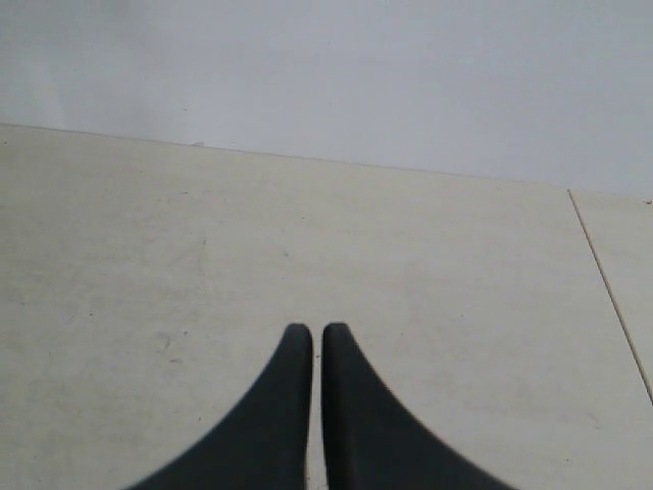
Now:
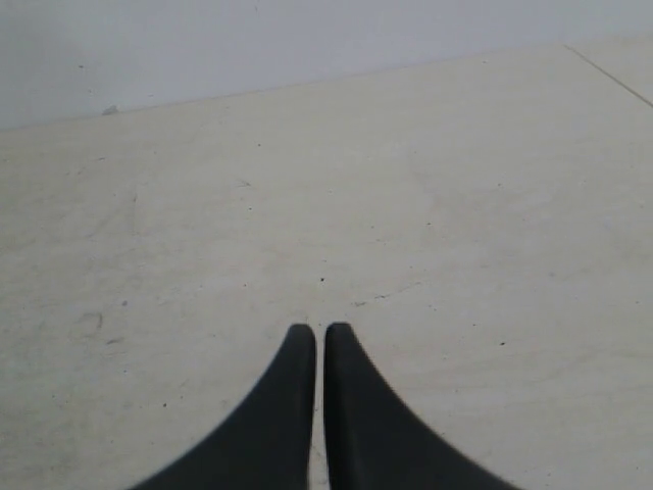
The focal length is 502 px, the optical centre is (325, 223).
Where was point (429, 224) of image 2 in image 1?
[402, 334]
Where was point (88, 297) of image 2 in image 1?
[162, 319]
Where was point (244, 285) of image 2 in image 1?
[266, 343]
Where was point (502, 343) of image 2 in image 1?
hidden
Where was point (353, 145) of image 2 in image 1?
[371, 242]
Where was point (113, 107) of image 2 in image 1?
[201, 142]
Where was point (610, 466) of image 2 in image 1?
out of view
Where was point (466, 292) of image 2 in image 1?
[408, 398]
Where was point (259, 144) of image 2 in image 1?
[303, 217]
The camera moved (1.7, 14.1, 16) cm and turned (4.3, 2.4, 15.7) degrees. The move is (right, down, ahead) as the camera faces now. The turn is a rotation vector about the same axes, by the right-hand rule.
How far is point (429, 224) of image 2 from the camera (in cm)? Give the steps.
Match in image 1: (402, 334)
Lens distortion: small
Without the rotation = (402, 334) rotated by (-4.3, -2.4, -15.7) degrees = (415, 350)
Disparity in y = 350 - 224 = 126 px
Pixels from centre = 350 - 223 = 127 px
Depth = (focal length * move down - pixels from centre * move ahead) / disparity = (502 * 14.1 - 127 * 16) / 126 = (7078.2 - 2032) / 126 = 5046.2 / 126 = 40.0 cm
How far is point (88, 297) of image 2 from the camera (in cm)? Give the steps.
Match in image 1: (162, 319)
Lens distortion: small
Without the rotation = (162, 319) rotated by (-4.3, -2.4, -15.7) degrees = (174, 405)
Disparity in y = 405 - 297 = 108 px
Pixels from centre = 405 - 223 = 182 px
Depth = (focal length * move down - pixels from centre * move ahead) / disparity = (502 * 14.1 - 182 * 16) / 108 = (7078.2 - 2912) / 108 = 4166.2 / 108 = 38.6 cm
